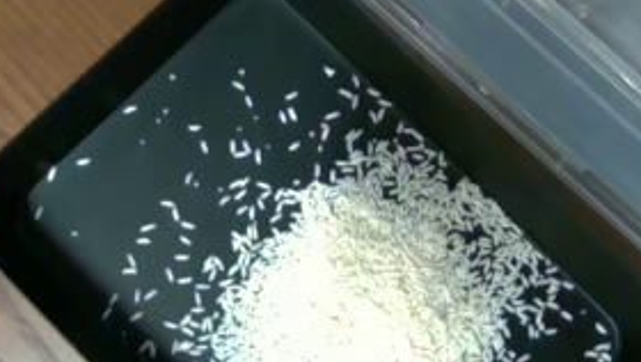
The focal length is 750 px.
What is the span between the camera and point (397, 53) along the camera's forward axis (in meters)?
0.35

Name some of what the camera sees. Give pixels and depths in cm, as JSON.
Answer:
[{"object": "rice", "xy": [367, 319], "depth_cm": 34.2}]

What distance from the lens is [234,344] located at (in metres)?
0.33

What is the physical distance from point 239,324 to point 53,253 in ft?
0.29

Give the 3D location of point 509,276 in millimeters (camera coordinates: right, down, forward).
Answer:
(87, 44, 354)

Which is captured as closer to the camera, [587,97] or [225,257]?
[587,97]

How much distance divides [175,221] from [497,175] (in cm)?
15.2

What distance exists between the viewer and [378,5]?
351 mm

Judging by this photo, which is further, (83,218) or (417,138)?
(417,138)

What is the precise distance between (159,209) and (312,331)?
8.9cm

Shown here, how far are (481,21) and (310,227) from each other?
118mm

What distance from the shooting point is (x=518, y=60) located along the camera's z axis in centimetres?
31.4

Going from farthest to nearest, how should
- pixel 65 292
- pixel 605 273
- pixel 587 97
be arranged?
pixel 605 273
pixel 65 292
pixel 587 97

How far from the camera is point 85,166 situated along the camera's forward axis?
33.6cm

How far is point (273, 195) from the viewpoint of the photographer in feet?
1.13

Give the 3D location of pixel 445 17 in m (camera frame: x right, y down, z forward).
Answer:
(0.054, -0.072, 0.328)

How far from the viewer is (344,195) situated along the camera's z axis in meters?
0.35

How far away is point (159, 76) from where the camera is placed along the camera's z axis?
13.60 inches
